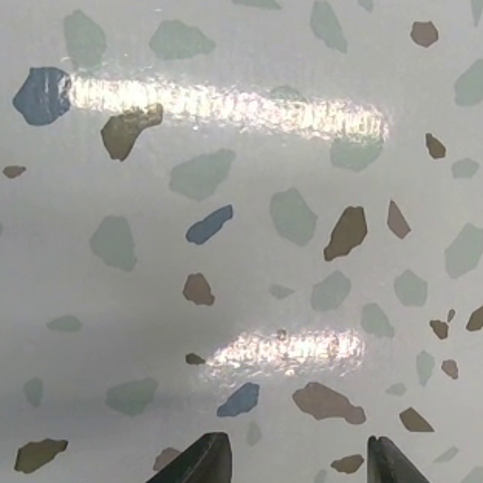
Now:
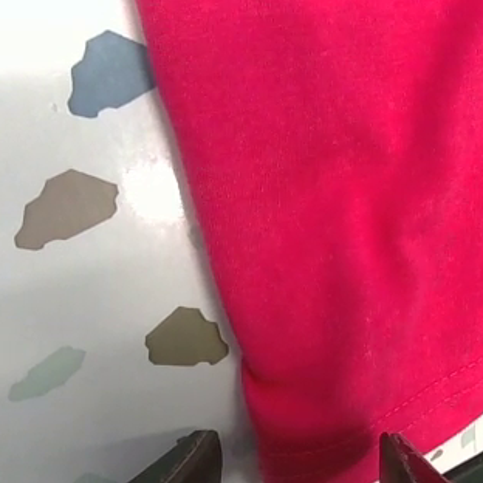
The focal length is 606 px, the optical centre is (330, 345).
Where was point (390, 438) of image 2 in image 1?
on the gripper
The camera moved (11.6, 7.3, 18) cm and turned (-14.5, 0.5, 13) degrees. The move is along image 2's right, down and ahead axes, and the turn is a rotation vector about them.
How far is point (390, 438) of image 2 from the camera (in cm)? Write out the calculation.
Match in image 1: it moves with the camera, so can't triangulate
Depth ~ 13.6 cm
